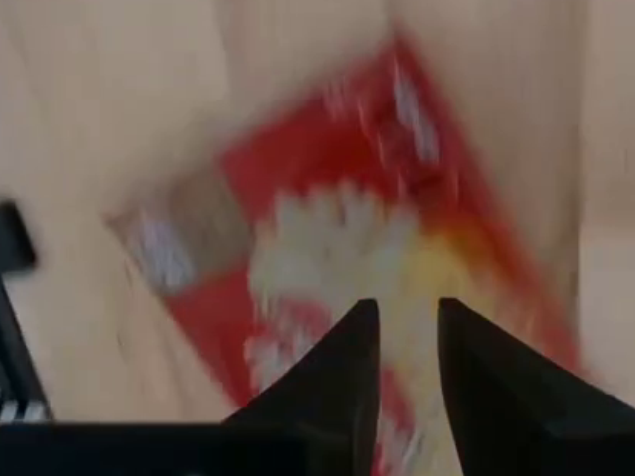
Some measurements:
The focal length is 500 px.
- Sideways adjustment for the popcorn bag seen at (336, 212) (inches)?
= left 0.7
- Along the tool's pointing axis, how far past the tip is the popcorn bag (inches)? Number only.
= 1.6
- How much up or down, in end-effector terms, separates the jaws' aim from the popcorn bag (inches)?
= up 0.4
